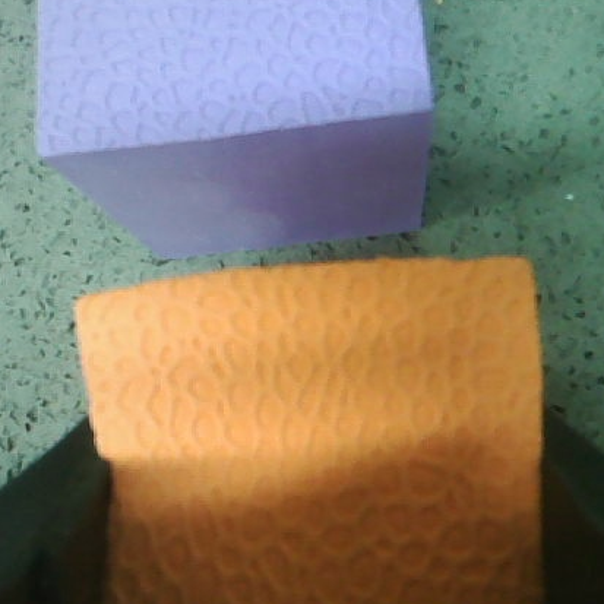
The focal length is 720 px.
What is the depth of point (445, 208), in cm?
16.0
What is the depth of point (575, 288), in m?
0.152
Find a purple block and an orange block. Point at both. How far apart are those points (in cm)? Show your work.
Purple block: at (236, 95), depth ~ 10.8 cm
Orange block: at (318, 432), depth ~ 8.8 cm
Difference across the image ~ 4.8 cm
Depth difference = 10.8 - 8.8 = 2.0 cm
Straight-line distance = sqrt(difference across the image**2 + depth difference**2) = sqrt(4.8**2 + 2.0**2) = 5.2 cm
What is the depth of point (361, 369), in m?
0.089
